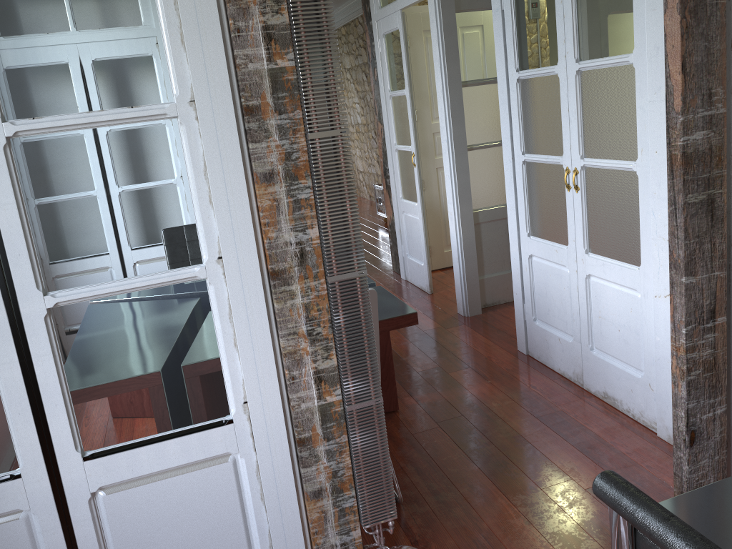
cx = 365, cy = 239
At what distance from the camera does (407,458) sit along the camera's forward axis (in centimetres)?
281

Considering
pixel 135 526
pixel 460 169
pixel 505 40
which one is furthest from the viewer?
pixel 460 169

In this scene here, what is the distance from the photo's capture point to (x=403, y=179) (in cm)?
521

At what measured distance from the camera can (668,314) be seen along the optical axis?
2.55 metres

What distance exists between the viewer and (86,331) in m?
1.65

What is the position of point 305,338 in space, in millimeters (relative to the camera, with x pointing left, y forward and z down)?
(172, 1799, 282)

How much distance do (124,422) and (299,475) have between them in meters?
0.54

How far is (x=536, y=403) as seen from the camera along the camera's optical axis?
3148 millimetres

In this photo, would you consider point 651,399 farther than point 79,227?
Yes

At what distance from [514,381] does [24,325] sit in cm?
253

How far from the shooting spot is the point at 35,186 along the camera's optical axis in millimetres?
1558

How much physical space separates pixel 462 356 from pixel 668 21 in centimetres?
235

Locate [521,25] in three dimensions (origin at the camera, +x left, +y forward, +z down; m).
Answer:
(-0.79, 3.21, -1.08)

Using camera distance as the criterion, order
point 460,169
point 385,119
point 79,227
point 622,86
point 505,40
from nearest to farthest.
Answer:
point 79,227 → point 622,86 → point 505,40 → point 460,169 → point 385,119

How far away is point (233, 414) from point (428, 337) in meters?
2.53

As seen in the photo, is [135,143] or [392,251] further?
[392,251]

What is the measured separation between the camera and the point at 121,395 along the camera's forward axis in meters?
1.71

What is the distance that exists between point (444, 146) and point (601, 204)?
5.18ft

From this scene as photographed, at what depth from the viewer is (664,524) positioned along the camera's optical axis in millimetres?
759

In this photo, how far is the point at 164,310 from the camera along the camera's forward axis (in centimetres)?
170

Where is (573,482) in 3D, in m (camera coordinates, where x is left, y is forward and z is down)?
(-0.82, 2.50, 0.96)

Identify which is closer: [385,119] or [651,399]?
[651,399]

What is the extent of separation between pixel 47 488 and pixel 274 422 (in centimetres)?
61
